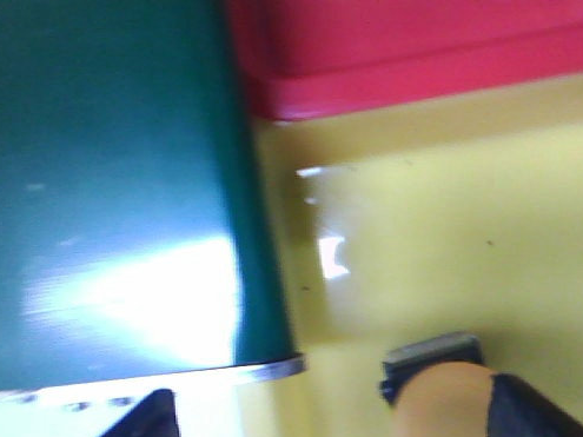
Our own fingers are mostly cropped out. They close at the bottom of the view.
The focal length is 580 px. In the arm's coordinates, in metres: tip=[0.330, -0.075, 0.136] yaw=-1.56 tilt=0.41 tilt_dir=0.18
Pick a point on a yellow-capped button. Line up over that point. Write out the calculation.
Yellow-capped button: pixel (450, 428)
Where the gripper would land: (362, 359)
Offset right in the image ≈ 0.027 m
Offset up in the image ≈ -0.010 m
Image right, in the arm's axes = (cos(yaw), sin(yaw)) = (cos(-1.56), sin(-1.56)) = (0.011, -1.000)
Image up, in the arm's axes = (-sin(yaw), cos(yaw)) = (1.000, 0.011)
Move = offset right × image right + offset up × image up = 0.027 × (0.011, -1.000) + (-0.010) × (1.000, 0.011) = (-0.010, -0.027) m
Goal = tip + move = (0.330, -0.075) + (-0.010, -0.027) = (0.320, -0.102) m
Length of the move = √((-0.010)² + (-0.027)²) = 0.029 m
Lined up already (within 0.02 m)? 0.029 ≥ 0.02, so no
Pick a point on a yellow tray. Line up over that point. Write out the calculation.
Yellow tray: pixel (544, 236)
Where the gripper would land: (362, 359)
Offset right in the image ≈ 0.075 m
Offset up in the image ≈ 0.049 m
Image right, in the arm's axes = (cos(yaw), sin(yaw)) = (cos(-1.56), sin(-1.56)) = (0.011, -1.000)
Image up, in the arm's axes = (-sin(yaw), cos(yaw)) = (1.000, 0.011)
Move = offset right × image right + offset up × image up = 0.075 × (0.011, -1.000) + 0.049 × (1.000, 0.011) = (0.050, -0.074) m
Goal = tip + move = (0.330, -0.075) + (0.050, -0.074) = (0.380, -0.149) m
Length of the move = √(0.050² + (-0.074)²) = 0.089 m
Lined up already (within 0.02 m)? 0.089 ≥ 0.02, so no
